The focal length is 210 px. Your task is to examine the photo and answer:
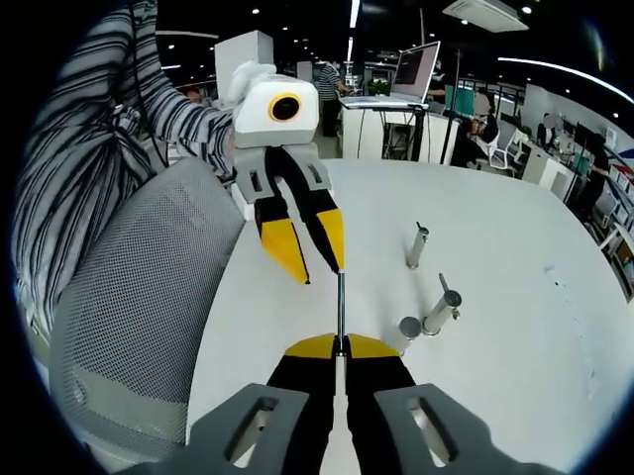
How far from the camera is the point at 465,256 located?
28.2 cm

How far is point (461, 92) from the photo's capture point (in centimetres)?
111.5

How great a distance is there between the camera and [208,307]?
0.822 ft

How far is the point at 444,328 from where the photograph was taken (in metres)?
0.203

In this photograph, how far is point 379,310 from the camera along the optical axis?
22.8cm

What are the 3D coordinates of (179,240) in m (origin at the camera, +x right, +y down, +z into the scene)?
(-0.208, -0.002, 0.235)

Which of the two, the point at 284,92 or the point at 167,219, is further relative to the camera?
the point at 167,219

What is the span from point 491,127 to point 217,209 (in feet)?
8.273

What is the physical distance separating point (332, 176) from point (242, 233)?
254mm

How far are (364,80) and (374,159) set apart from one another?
4339mm

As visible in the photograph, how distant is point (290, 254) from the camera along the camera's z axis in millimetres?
137

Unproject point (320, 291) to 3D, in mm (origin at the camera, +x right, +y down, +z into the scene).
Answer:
(-12, 60, 250)

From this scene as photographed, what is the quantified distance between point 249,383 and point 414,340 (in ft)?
0.591

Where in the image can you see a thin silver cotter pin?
(340, 302)

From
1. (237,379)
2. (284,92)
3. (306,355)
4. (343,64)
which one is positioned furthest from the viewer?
(343,64)

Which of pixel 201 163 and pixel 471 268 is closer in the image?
pixel 471 268

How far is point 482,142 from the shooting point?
1634mm

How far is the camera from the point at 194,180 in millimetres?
276
